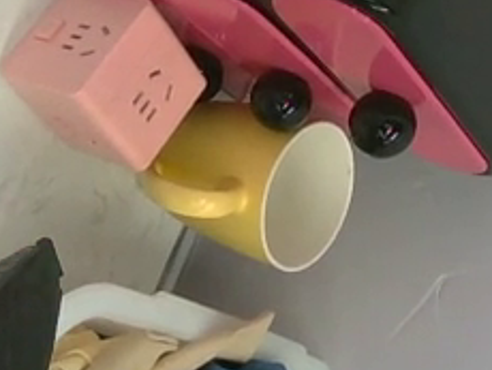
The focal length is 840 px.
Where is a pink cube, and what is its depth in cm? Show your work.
Position in the image: (103, 69)
Opposite edges: (42, 15), (173, 127)
Size in pixels = sqrt((173 - 42)**2 + (127 - 15)**2) = 172 px
True size ~ 8.1 cm
Depth = focal length * true size / size in pixels = 840 * 8.1 / 172 = 39.6 cm
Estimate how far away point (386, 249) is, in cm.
53.2
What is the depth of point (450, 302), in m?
0.50
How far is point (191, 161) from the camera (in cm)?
42.0
